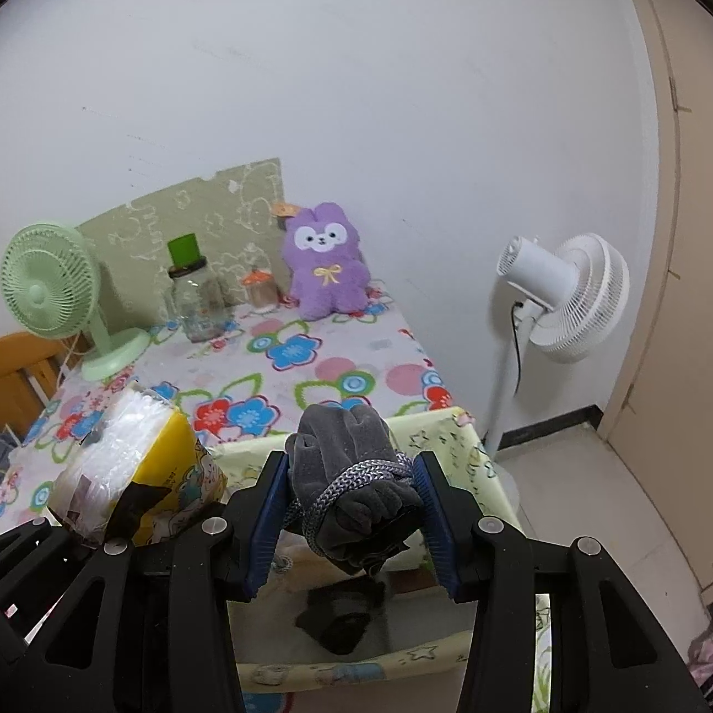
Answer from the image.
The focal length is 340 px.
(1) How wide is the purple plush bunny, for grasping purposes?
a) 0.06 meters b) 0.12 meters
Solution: b
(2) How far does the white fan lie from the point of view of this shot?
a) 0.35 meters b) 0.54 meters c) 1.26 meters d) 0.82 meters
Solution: b
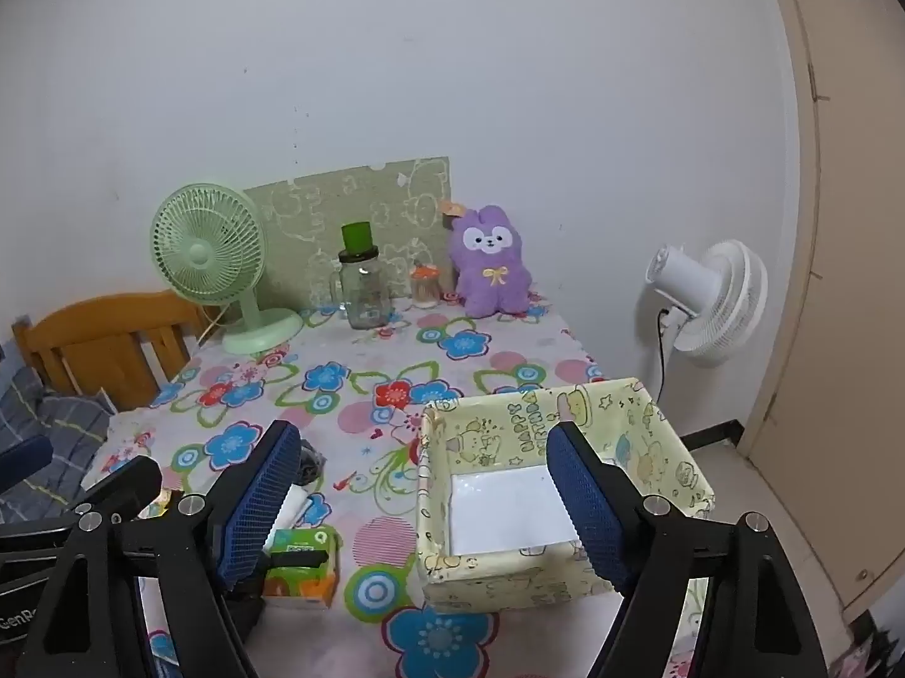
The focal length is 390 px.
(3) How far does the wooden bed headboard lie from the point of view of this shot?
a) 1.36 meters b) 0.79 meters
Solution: b
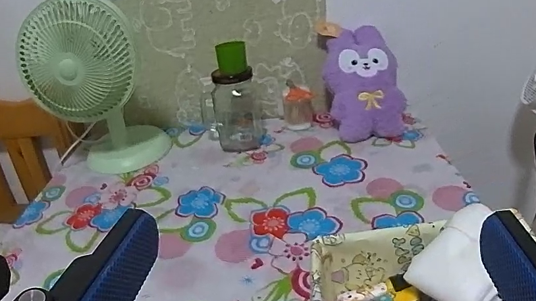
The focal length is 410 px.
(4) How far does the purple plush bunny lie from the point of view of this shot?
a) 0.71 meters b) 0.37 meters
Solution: a
